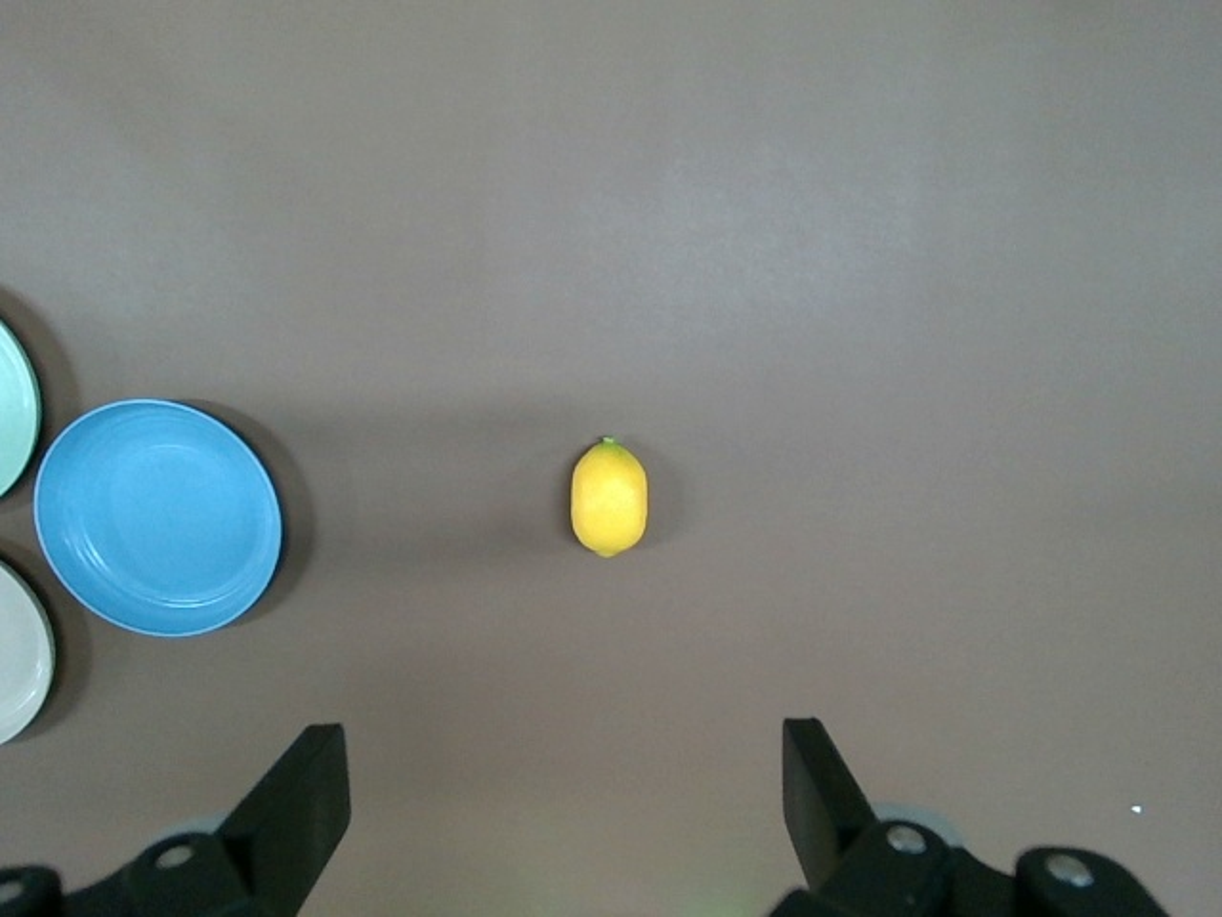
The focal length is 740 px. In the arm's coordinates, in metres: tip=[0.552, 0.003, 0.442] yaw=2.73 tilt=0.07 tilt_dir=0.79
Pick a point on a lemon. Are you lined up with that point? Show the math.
Lemon: pixel (608, 476)
Where the gripper would land: (610, 439)
Gap right in the image ≈ -0.001 m
Gap up in the image ≈ -0.023 m
Image right, in the arm's axes = (cos(yaw), sin(yaw)) = (cos(2.73), sin(2.73)) = (-0.916, 0.400)
Image up, in the arm's axes = (-sin(yaw), cos(yaw)) = (-0.400, -0.916)
Move = gap right * image right + gap up * image up = -0.001 * (-0.916, 0.400) + (-0.023) * (-0.400, -0.916) = (0.010, 0.021) m
Target = tip + move = (0.552, 0.003) + (0.010, 0.021) = (0.562, 0.024) m
Length of the move = sqrt(0.010^2 + 0.021^2) = 0.023 m
Lined up (within 0.02 m)? 0.023 >= 0.02, so no
